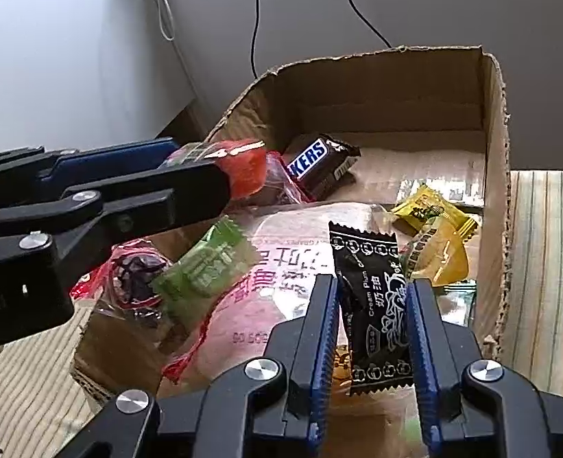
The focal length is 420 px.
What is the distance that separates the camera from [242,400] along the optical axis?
7.6cm

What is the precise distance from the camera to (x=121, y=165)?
0.509 ft

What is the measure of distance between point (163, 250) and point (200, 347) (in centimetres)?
6.9

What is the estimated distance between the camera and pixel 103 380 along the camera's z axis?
186 millimetres

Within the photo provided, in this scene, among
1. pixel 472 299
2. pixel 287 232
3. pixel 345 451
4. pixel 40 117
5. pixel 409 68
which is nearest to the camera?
pixel 345 451

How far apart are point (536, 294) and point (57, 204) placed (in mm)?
204

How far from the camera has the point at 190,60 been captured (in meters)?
0.71

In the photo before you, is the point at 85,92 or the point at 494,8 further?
the point at 85,92

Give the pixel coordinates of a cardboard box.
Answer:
(496, 113)

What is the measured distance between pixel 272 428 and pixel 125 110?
696 millimetres

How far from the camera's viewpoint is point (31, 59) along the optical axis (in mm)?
503

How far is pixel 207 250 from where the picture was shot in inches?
6.95

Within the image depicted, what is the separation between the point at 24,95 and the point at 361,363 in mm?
603

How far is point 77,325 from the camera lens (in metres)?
0.28

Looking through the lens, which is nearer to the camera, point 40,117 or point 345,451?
point 345,451

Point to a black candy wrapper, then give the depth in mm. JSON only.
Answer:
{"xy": [376, 304], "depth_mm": 119}

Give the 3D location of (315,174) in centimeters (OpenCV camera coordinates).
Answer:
(2.1, -3.5, 26.8)

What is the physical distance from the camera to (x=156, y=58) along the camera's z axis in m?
0.70

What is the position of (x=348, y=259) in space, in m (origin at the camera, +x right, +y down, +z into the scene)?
(0.020, 0.009, 0.125)
